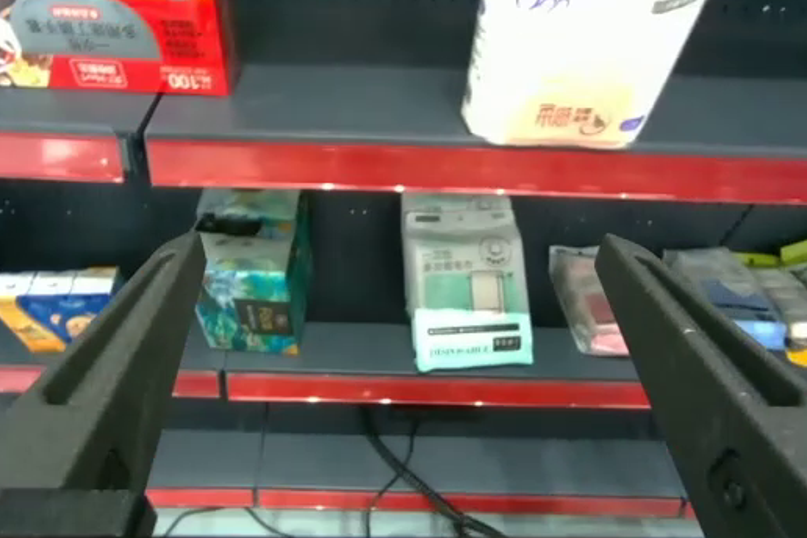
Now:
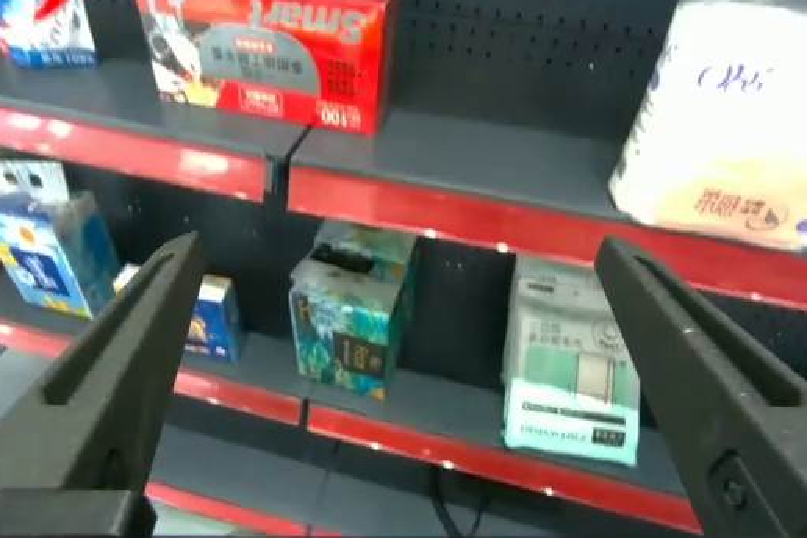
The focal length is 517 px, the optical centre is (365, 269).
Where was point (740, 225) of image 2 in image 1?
[575, 133]
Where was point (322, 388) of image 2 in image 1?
[237, 356]
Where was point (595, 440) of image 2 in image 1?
[495, 348]
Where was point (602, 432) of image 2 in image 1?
[501, 340]
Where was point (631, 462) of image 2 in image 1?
[529, 360]
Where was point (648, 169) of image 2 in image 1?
[492, 93]
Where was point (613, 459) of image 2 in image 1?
[514, 361]
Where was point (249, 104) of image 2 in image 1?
[86, 78]
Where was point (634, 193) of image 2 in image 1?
[486, 118]
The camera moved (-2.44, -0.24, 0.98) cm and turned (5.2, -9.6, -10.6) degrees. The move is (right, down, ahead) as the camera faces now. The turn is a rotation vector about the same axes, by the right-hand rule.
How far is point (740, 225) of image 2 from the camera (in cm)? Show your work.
Same point in image 1: (575, 133)
Lens distortion: small
With the camera's turn undone = (575, 133) rotated by (-5.2, 9.6, 10.6) degrees = (699, 224)
Shift in x = 699 - 740 = -41 px
Pixels from centre = 699 - 365 = 334 px
Depth = (focal length * move right - pixels from centre * move ahead) / shift = (517 * (-2.44) - 334 * 0.98) / (-41) = (-1261.48 - 327.32) / (-41) = -1588.8 / (-41) = 38.8 cm
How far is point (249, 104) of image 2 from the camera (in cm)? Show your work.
Same point in image 1: (86, 78)
Lens distortion: small
With the camera's turn undone = (86, 78) rotated by (-5.2, 9.6, 10.6) degrees = (227, 104)
Shift in x = 227 - 249 = -22 px
Pixels from centre = 227 - 365 = -138 px
Depth = (focal length * move right - pixels from centre * move ahead) / shift = (517 * (-2.44) - (-138) * 0.98) / (-22) = (-1261.48 - (-135.24)) / (-22) = -1126.24 / (-22) = 51.2 cm
